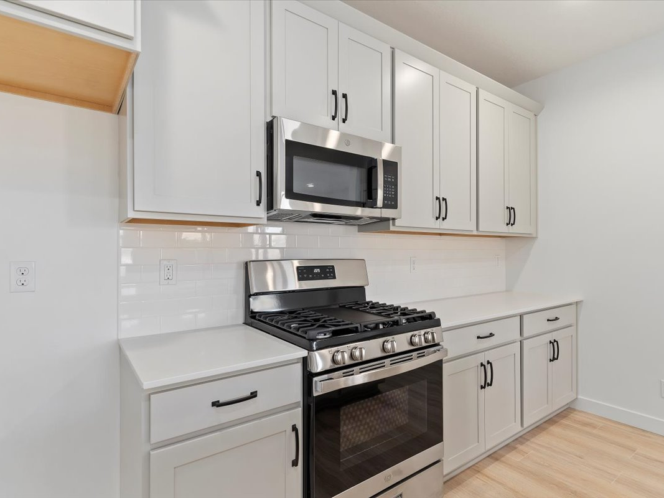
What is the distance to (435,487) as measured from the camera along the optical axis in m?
1.89

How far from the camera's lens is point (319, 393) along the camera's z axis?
1.47m

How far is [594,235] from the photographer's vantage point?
301 cm

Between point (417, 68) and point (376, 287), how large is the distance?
140cm

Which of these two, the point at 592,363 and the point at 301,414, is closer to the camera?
the point at 301,414

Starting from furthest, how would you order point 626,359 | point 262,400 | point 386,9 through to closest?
point 626,359 → point 386,9 → point 262,400

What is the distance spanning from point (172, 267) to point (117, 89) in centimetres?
76

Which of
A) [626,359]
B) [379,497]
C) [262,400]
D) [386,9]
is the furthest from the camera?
[626,359]

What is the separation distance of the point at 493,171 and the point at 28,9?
2778 millimetres

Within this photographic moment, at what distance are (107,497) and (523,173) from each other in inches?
135

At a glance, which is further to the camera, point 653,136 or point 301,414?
point 653,136

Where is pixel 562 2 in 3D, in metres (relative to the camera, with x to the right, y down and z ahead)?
(1.39, -1.49, 2.30)

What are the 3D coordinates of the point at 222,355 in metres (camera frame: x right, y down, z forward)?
(-0.40, 0.39, 1.43)

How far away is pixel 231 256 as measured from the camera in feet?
6.53

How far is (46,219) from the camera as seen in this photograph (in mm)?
1598

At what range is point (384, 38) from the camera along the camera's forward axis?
7.23ft

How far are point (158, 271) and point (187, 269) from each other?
127 mm

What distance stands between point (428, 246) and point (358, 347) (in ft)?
5.04

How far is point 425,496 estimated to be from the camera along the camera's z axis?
6.06ft

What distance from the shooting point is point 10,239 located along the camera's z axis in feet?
5.04

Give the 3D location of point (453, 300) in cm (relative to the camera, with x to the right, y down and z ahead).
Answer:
(93, 39, 293)

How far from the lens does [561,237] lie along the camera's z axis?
3217 millimetres

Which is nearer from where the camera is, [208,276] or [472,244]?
[208,276]
